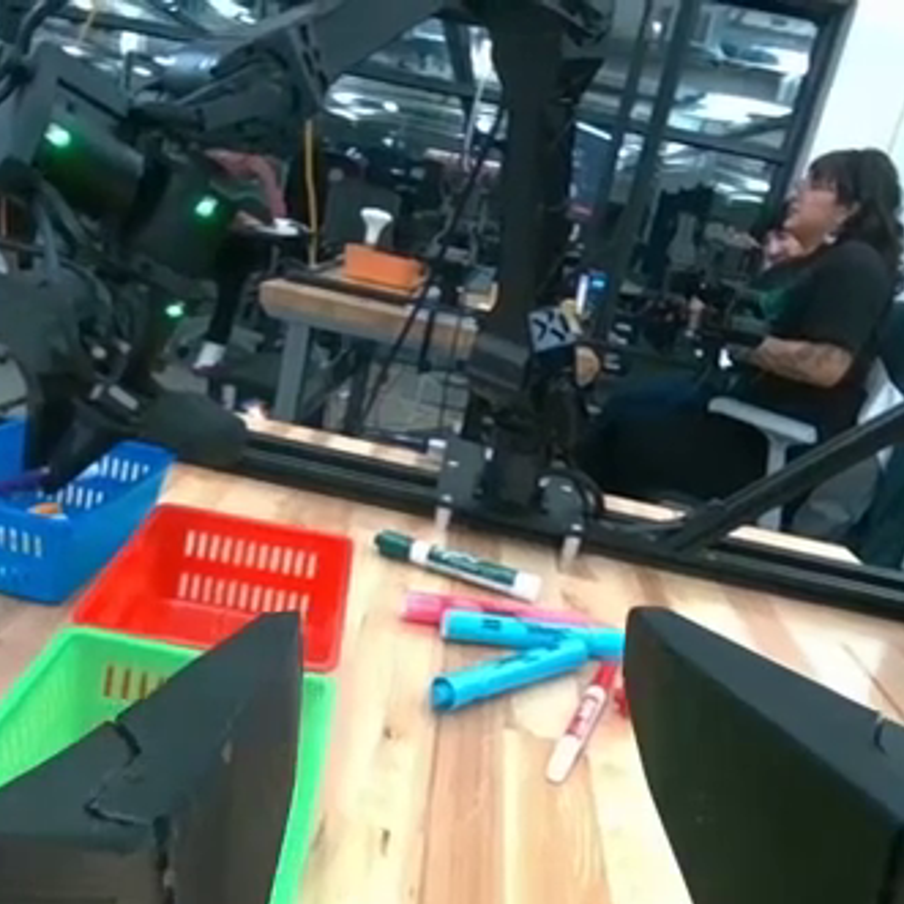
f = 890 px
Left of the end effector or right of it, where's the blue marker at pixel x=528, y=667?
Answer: right
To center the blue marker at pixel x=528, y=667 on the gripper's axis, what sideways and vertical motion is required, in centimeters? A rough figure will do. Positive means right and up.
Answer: [7, -20]
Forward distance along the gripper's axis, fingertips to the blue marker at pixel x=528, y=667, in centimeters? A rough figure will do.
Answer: 34
